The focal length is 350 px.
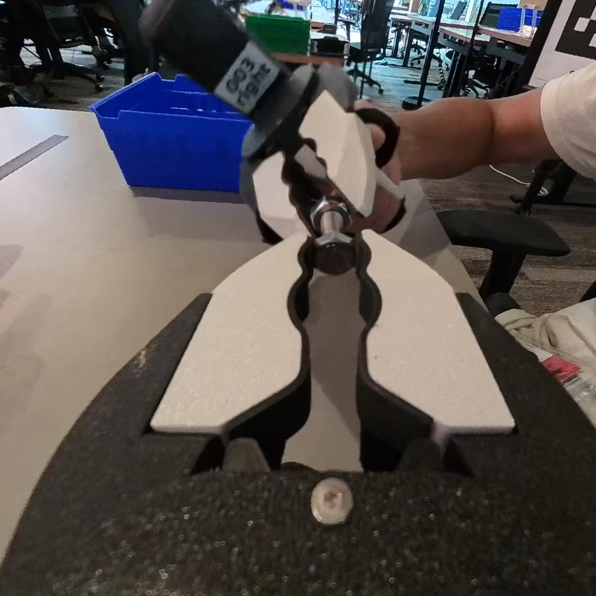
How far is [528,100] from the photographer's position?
36.6cm

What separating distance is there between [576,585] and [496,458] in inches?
0.69

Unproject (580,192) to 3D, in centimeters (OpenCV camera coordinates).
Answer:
(195.6, -73.4, 209.9)

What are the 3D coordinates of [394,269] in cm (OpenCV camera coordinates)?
(3.0, -0.9, 10.0)

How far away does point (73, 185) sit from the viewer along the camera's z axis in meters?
0.480

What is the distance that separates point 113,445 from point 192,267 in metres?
0.313

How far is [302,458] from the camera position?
0.233 m

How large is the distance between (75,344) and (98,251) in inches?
4.92

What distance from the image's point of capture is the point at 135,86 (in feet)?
1.585

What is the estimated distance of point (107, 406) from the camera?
7.3 cm

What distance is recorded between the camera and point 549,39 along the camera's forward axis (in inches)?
22.11

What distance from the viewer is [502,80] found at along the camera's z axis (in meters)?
2.401

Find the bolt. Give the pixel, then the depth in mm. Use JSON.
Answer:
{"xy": [332, 255], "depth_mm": 124}

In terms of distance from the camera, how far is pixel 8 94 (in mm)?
2738

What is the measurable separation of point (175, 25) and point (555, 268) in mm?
1881
